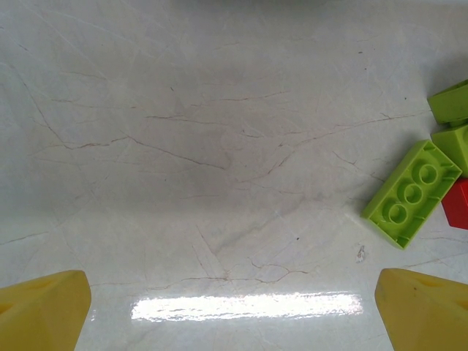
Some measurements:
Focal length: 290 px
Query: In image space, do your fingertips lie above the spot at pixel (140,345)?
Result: yes
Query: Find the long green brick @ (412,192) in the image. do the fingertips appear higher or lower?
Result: lower
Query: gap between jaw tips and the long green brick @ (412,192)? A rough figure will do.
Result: 15 centimetres
